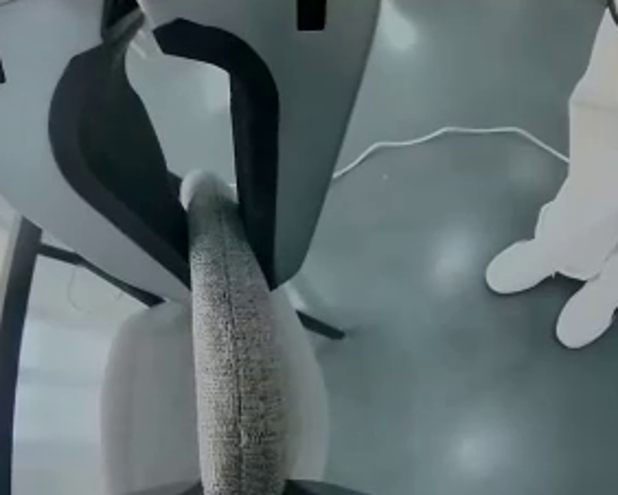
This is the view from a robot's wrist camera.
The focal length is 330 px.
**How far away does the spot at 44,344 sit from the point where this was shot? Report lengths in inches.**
51 in

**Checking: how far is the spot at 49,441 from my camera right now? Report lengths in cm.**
104 cm

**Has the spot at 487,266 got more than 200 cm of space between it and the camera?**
no

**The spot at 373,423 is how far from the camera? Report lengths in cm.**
75 cm

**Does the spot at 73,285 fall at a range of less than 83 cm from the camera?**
no

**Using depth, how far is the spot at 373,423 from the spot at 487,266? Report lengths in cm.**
49 cm

